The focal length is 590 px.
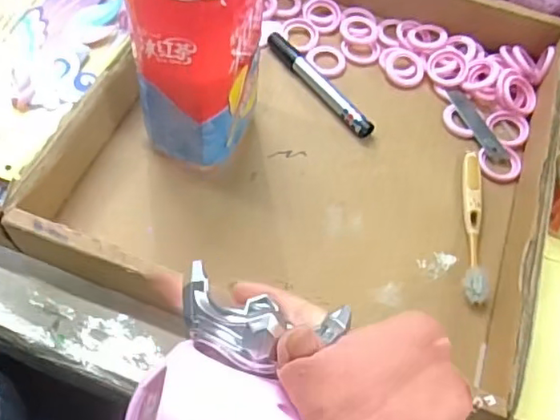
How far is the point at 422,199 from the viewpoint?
48.3 centimetres

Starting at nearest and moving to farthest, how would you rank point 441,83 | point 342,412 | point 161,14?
point 342,412 → point 161,14 → point 441,83

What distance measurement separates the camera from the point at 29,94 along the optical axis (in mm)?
451

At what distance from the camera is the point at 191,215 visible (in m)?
0.461

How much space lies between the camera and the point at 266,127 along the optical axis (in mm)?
507

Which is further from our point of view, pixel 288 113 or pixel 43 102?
pixel 288 113

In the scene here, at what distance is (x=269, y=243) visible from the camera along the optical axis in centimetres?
45.9

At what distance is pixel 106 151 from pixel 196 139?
0.295 feet

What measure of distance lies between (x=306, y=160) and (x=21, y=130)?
0.223 meters

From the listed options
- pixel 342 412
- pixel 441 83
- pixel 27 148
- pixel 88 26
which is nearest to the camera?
pixel 342 412

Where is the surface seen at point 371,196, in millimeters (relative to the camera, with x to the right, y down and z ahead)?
(75, -11, 478)

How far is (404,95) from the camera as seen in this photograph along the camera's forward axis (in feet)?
1.762

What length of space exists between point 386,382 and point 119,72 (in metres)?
0.334

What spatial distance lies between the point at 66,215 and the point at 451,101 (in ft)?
1.134

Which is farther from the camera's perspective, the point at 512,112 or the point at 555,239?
the point at 512,112

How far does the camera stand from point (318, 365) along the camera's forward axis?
0.749ft

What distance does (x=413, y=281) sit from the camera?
44.4cm

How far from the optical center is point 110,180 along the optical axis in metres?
0.467

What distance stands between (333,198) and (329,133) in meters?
0.063

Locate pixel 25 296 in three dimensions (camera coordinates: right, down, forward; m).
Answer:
(-0.181, 0.061, 0.417)

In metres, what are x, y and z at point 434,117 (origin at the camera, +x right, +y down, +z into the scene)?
(0.139, -0.083, 0.527)

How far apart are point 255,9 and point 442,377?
26.1 cm
